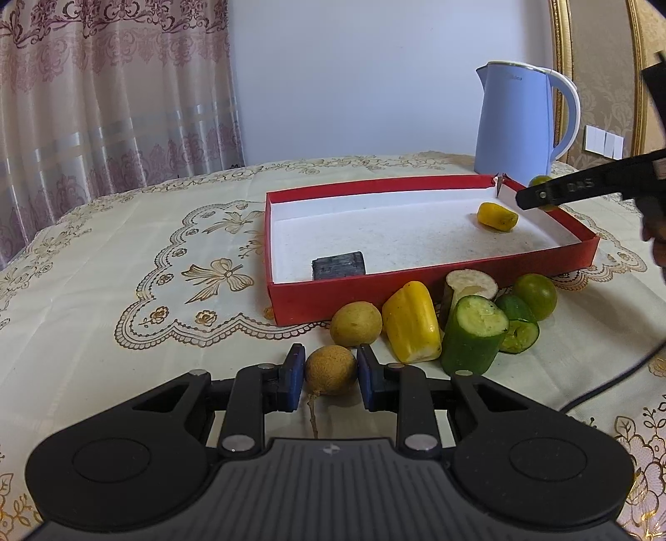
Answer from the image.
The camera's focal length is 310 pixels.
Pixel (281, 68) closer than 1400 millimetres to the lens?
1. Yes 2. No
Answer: 1.
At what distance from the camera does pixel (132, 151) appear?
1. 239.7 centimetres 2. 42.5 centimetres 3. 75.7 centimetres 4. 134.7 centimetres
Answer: 3.
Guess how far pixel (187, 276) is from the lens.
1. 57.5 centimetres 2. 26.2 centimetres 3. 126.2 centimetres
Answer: 2.
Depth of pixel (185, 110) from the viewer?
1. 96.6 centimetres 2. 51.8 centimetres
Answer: 1.
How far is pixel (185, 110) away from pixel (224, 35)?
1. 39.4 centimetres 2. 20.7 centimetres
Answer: 1.
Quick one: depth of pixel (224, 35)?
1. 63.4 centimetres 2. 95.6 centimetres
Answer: 2.
